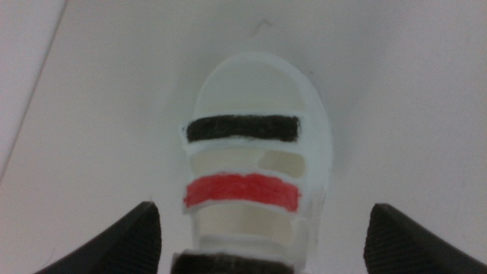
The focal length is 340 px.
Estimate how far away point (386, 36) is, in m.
0.14
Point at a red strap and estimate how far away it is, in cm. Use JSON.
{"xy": [243, 189], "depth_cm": 12.4}
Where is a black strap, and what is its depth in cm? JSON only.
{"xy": [243, 127], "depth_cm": 13.3}
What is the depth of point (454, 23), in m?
0.13
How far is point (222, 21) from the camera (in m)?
0.16
